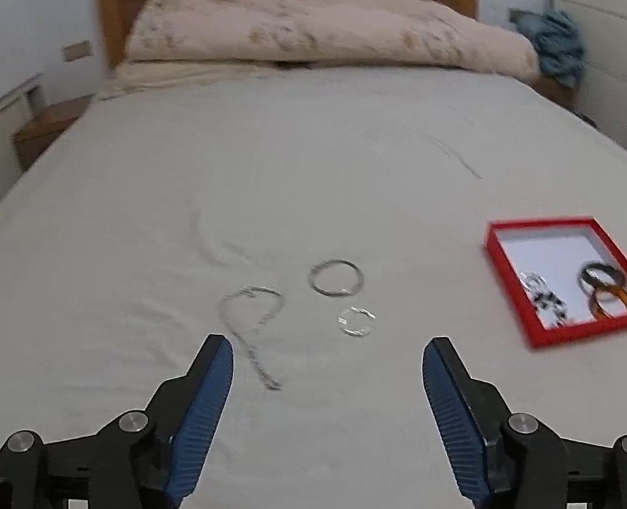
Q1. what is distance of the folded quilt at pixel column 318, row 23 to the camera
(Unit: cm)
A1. 130.1 cm.

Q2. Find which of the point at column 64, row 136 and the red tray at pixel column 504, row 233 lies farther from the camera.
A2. The point at column 64, row 136.

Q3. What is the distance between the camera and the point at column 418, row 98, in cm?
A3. 111.8 cm.

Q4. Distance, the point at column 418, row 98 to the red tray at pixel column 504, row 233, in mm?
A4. 715 mm.

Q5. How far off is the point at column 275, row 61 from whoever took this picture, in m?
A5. 1.410 m.

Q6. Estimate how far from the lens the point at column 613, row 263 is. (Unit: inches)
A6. 19.1 in.

